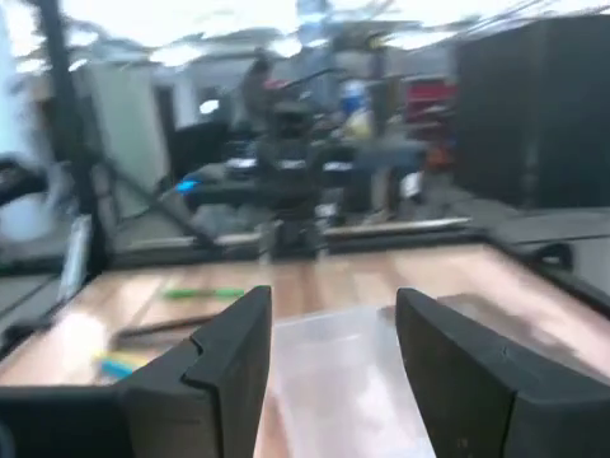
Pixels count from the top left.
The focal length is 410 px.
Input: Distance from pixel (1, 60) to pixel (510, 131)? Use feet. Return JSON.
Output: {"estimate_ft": 14.7}
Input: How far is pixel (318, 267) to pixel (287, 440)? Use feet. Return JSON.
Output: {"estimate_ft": 1.3}
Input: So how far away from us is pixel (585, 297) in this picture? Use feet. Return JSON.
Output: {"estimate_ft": 1.7}
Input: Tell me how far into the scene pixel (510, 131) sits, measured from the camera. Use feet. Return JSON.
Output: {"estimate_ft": 12.9}
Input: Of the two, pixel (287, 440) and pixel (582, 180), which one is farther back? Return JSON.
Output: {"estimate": "pixel (582, 180)"}
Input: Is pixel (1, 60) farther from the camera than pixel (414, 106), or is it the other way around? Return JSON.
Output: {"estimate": "pixel (414, 106)"}
